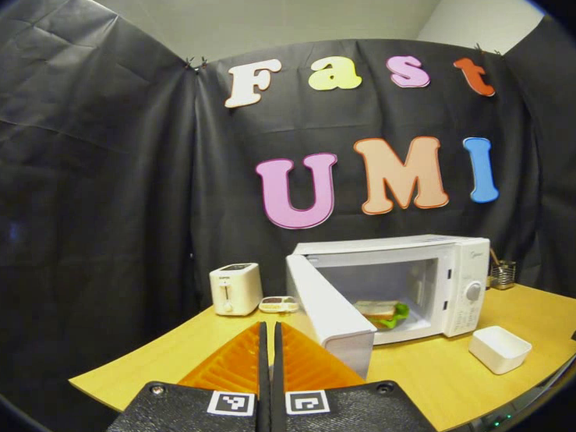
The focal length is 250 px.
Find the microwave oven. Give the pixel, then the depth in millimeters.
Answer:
(394, 283), 626 millimeters

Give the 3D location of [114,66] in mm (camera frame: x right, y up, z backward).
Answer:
(-594, 601, -562)

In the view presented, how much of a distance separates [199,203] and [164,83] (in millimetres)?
653

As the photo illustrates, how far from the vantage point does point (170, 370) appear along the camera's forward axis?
13.60 inches

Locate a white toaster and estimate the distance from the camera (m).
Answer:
(235, 288), 0.725 m

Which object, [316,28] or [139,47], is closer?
[139,47]

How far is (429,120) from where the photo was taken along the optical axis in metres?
0.833

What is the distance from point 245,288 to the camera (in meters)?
0.747

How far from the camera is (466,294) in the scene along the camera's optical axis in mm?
381

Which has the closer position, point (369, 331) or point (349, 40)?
point (369, 331)

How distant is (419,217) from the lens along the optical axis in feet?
2.728

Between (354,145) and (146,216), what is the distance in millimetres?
807

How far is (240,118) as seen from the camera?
40.24 inches

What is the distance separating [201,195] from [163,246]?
30.7 centimetres

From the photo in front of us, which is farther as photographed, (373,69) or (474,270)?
(373,69)

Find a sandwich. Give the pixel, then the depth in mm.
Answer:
(381, 311), 457 mm

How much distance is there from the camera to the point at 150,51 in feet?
2.413

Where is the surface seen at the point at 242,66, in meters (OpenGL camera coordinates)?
(-0.225, 0.894, -1.079)

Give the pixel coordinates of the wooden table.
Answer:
(448, 385)

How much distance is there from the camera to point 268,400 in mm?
70

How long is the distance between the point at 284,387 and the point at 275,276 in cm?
89.7
